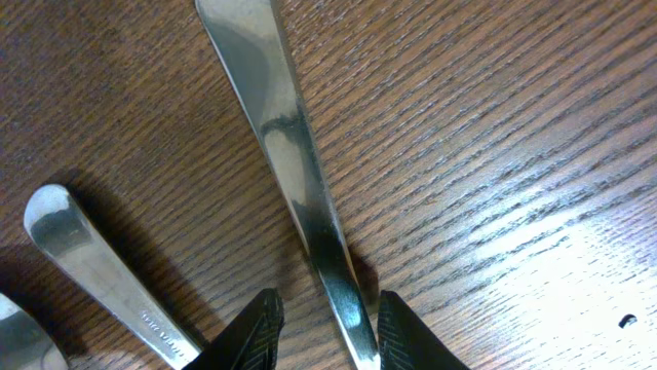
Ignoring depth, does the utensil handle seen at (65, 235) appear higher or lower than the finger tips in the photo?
The utensil handle seen at (65, 235) is higher in the photo.
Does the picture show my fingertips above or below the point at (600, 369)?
The fingertips appear above the point at (600, 369) in the picture.
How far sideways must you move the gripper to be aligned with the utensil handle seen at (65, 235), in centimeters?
That's 7.4 centimetres left.
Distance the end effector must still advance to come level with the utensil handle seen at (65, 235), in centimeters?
About 0.7 centimetres, forward only.
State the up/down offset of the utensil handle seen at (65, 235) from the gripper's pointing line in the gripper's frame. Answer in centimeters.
Moving 1.8 centimetres up aligns it.
